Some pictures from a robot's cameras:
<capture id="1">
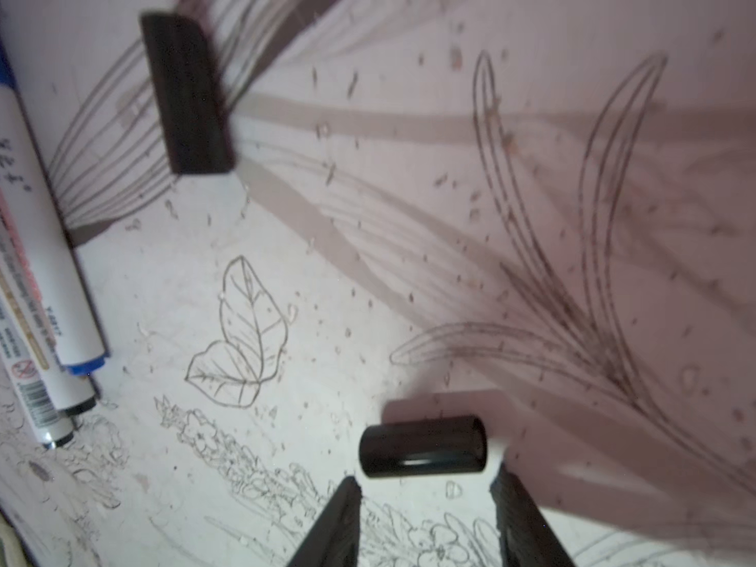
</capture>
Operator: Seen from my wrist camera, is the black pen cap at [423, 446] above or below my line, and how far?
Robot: up 13 mm
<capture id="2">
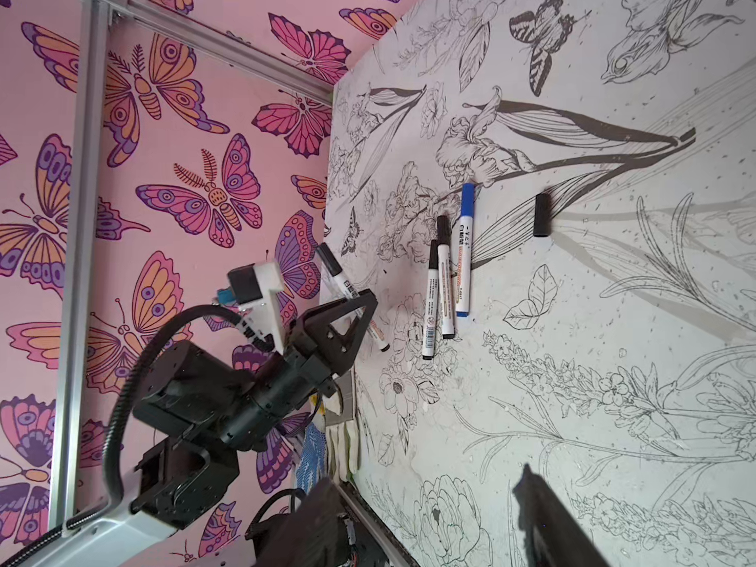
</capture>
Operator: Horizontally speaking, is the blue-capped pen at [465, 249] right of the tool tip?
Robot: yep
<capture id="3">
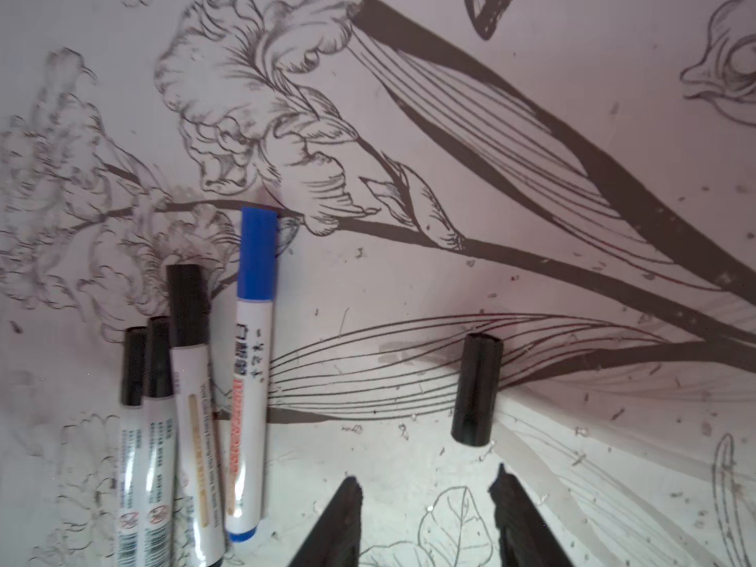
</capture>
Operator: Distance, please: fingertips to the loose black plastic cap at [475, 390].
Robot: approx. 35 mm
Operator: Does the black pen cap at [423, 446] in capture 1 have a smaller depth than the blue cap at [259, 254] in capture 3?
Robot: yep
